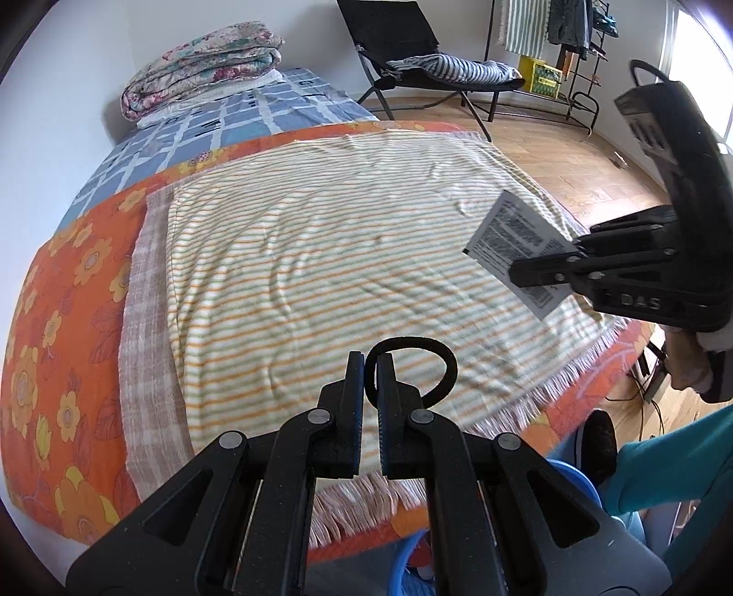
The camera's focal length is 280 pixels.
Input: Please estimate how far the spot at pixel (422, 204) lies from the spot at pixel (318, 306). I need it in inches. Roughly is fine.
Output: About 7 in
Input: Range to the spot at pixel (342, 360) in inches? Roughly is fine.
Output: About 9 in
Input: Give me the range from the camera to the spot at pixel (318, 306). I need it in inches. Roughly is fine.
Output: About 10 in
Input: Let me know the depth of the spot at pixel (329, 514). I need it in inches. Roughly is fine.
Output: About 6 in
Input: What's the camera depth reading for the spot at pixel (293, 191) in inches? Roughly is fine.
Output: About 14 in
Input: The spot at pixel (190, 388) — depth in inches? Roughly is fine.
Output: About 8 in
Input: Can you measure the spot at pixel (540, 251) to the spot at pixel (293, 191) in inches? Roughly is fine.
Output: About 12 in
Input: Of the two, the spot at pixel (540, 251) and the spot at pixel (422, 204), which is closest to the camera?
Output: The spot at pixel (540, 251)
